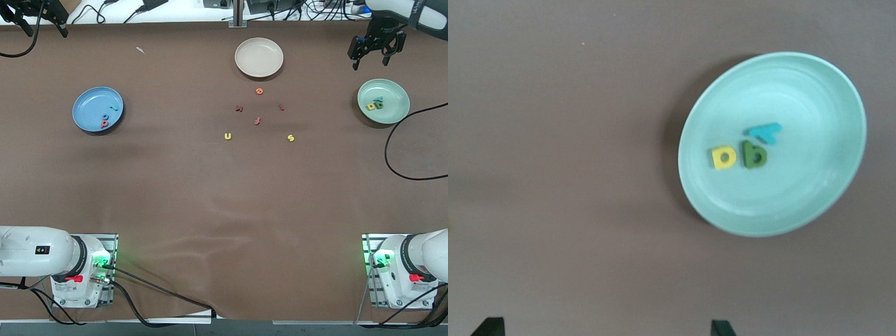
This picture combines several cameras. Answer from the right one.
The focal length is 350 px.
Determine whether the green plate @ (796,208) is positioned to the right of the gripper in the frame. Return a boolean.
True
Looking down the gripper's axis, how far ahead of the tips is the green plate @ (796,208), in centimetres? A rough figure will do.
25
